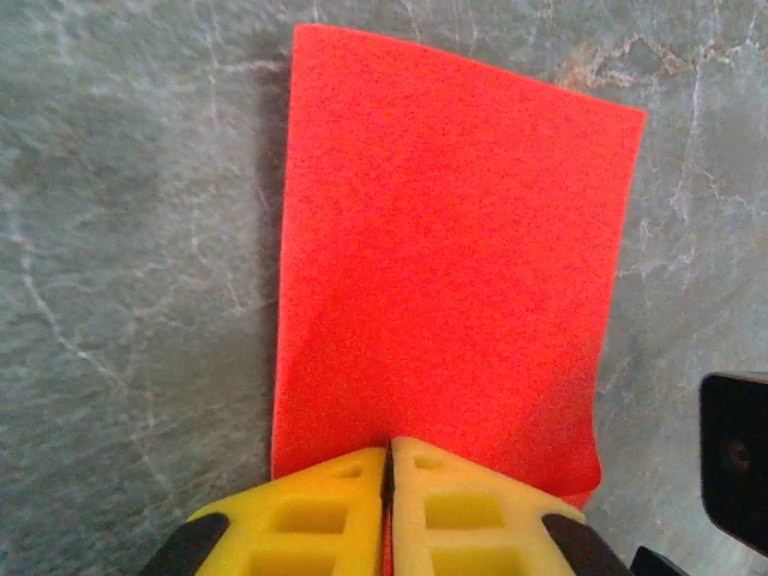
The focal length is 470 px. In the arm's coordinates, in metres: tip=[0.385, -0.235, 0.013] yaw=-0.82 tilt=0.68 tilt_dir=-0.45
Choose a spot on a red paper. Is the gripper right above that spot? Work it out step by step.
Red paper: at (444, 240)
Spot straight below the gripper: (384, 463)
Error right in the picture: about 0.013 m
Error up in the picture: about 0.044 m
Picture right, in the arm's axes = (cos(yaw), sin(yaw)) = (cos(-0.82), sin(-0.82)) = (0.682, -0.731)
Picture up, in the arm's axes = (-sin(yaw), cos(yaw)) = (0.731, 0.682)
Move = error right * picture right + error up * picture up = 0.013 * (0.682, -0.731) + 0.044 * (0.731, 0.682) = (0.041, 0.021) m
Goal = tip + move = (0.385, -0.235) + (0.041, 0.021) = (0.426, -0.214) m
Distance to move = sqrt(0.041^2 + 0.021^2) = 0.046 m
Lined up (within 0.02 m)? 0.046 >= 0.02, so no
